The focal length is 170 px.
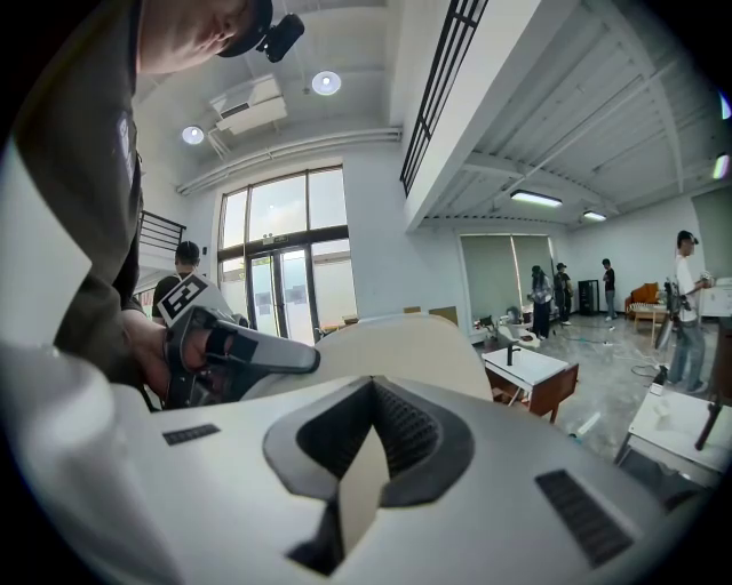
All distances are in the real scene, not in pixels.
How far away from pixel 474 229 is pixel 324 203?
349.3 centimetres

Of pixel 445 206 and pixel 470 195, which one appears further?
pixel 445 206

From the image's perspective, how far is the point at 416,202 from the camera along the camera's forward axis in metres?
2.416

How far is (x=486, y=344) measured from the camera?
3156mm

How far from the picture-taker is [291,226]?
11.804 feet

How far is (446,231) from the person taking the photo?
3427mm

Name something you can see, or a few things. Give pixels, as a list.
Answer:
- cushion (404, 341)

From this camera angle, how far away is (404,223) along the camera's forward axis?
3.351 metres

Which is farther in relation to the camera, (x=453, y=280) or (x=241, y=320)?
(x=453, y=280)

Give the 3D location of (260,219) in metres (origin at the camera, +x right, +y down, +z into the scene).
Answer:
(-2.664, -1.693, 3.599)

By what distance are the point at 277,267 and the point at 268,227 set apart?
3.380 feet

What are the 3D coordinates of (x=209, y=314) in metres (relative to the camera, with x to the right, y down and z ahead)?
(-0.153, 0.024, 0.129)

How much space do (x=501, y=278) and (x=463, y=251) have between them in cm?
121.6

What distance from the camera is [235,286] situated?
137.47 inches

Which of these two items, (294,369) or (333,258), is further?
(333,258)

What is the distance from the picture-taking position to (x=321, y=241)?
356.0 cm

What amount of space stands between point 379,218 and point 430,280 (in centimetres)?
164.0

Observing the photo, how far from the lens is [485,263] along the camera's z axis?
11.686 feet
